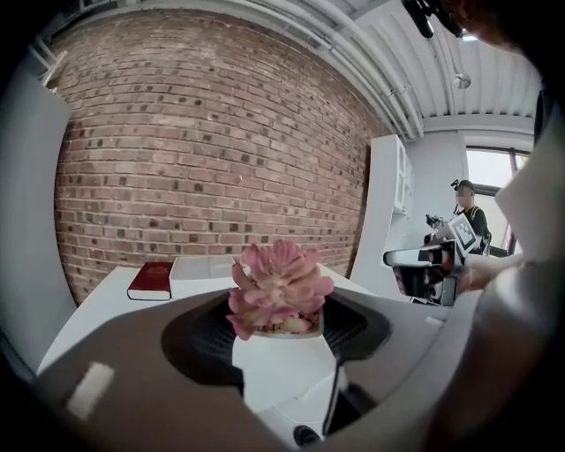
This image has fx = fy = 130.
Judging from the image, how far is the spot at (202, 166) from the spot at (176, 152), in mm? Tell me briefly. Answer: About 137 mm apart.
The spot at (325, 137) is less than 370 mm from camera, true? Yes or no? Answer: No.
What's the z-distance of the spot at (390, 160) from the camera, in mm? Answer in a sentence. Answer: It's 898 mm away.
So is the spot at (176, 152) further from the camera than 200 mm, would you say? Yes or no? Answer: Yes.
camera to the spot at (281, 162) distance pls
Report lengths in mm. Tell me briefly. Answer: Somewhere near 703 mm.
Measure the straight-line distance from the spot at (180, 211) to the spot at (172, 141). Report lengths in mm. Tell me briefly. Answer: About 315 mm apart.
